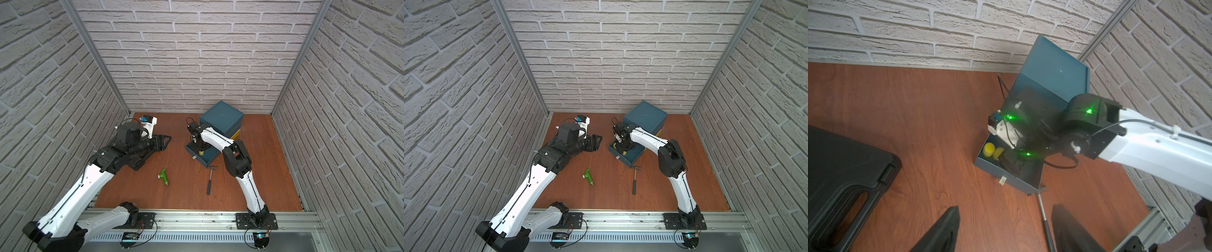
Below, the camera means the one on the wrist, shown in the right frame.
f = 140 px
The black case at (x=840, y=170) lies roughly 34.1 cm from the fingertips.
